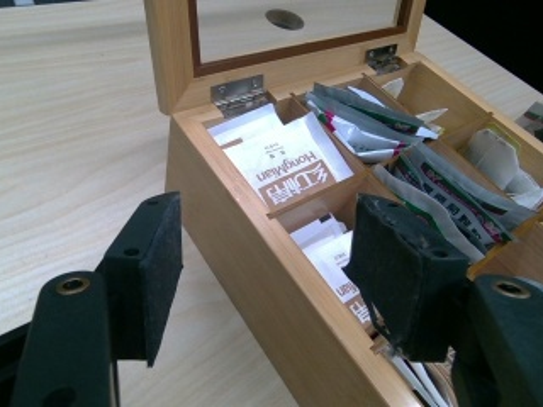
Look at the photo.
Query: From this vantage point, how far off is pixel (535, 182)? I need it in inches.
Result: Approximately 10.6 inches.
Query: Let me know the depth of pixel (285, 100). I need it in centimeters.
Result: About 23.0 centimeters.
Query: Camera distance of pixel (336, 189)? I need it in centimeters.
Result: That's 20.2 centimeters.
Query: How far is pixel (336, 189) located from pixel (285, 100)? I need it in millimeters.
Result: Roughly 68 millimeters.
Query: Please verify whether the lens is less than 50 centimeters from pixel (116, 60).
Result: yep
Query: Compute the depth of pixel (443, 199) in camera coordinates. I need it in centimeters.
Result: The depth is 21.9 centimeters.
